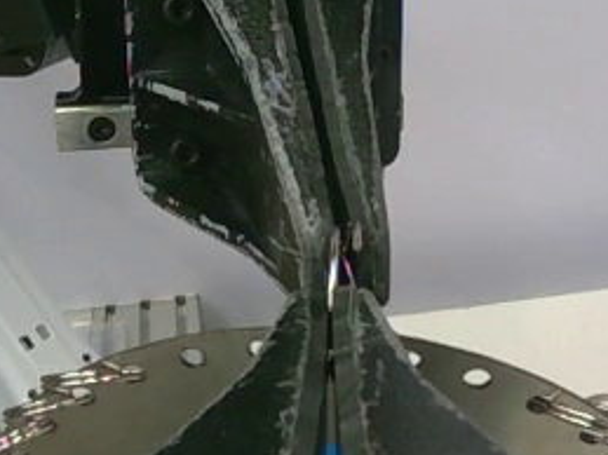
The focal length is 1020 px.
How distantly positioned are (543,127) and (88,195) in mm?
376

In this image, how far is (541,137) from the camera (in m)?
0.830

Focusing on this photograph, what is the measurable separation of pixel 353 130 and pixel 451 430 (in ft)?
0.268

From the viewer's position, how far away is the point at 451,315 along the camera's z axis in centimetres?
84.0

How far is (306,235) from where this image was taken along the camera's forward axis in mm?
156

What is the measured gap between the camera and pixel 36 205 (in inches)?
32.56

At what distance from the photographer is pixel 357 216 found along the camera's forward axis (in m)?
0.158

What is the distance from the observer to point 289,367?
0.362ft

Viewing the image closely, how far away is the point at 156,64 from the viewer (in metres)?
0.212

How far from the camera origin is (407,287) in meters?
0.898

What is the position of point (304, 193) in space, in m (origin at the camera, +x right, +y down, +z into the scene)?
(0.000, -0.005, 0.158)

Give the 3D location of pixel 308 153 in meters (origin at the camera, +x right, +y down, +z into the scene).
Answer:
(0.001, -0.012, 0.162)

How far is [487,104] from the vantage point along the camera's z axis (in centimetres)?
80.9

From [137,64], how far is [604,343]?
0.655m

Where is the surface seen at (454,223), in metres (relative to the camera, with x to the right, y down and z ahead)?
(0.130, -0.004, 0.867)
